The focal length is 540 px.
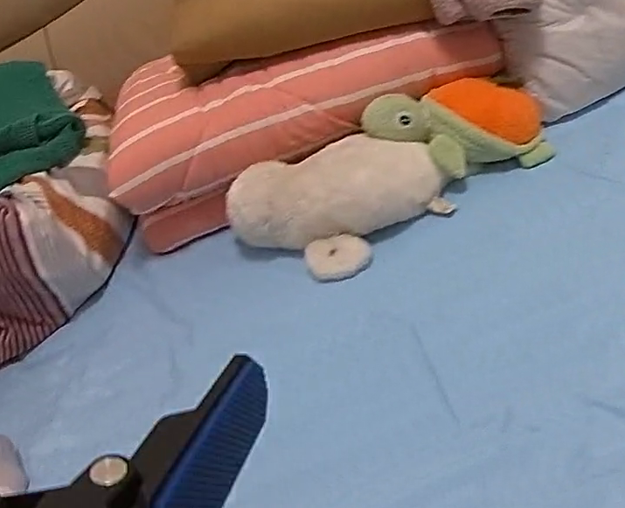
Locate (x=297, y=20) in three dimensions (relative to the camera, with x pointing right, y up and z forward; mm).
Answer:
(-32, 314, 686)

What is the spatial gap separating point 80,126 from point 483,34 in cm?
68.1

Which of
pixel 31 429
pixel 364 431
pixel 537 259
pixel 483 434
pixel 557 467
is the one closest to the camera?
pixel 557 467

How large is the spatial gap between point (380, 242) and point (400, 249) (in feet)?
0.115

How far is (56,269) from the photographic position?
75.3 centimetres

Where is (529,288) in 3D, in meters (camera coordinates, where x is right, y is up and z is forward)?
(0.226, -0.038, 0.532)

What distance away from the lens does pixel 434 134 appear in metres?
0.683

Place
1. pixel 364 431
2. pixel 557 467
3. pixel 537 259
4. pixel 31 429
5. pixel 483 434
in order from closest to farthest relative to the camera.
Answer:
pixel 557 467, pixel 483 434, pixel 364 431, pixel 537 259, pixel 31 429

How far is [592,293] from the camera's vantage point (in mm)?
494

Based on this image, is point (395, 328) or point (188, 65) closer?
point (395, 328)

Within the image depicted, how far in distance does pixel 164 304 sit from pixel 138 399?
0.158m

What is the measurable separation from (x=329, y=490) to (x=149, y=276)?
47.7 centimetres

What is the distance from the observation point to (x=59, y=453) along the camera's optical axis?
1.996 ft

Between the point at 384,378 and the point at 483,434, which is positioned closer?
the point at 483,434

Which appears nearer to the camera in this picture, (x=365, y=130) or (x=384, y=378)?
(x=384, y=378)

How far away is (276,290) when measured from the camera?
0.677 metres

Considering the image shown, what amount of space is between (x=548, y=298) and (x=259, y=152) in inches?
16.76

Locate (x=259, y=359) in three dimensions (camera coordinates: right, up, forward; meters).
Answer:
(-0.063, -0.119, 0.603)

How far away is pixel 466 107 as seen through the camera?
66.8 centimetres

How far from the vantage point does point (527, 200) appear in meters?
0.630

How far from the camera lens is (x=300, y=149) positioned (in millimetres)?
733

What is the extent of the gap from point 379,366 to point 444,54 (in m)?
0.449

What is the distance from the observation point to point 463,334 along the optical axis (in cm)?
52.3
